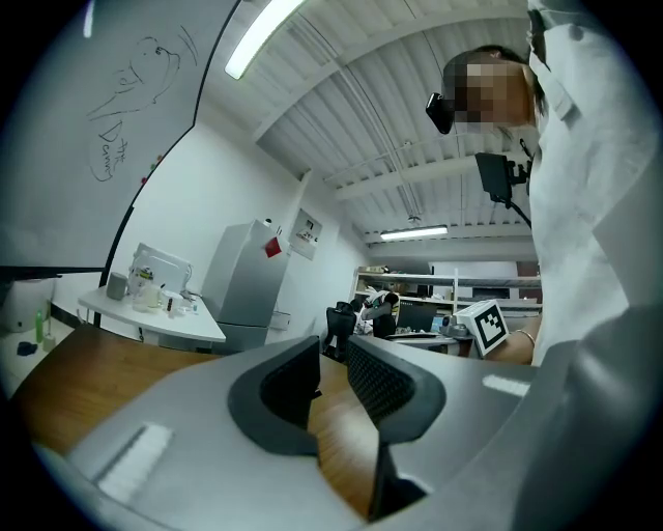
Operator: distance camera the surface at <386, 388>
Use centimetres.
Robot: 6.3 cm
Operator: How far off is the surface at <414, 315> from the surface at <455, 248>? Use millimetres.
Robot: 1865 mm
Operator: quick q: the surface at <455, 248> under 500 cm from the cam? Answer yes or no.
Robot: yes
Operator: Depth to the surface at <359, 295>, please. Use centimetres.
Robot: 335.3 cm
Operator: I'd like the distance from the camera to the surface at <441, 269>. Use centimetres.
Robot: 413.7 cm
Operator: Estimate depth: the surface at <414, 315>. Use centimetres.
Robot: 215.1 cm
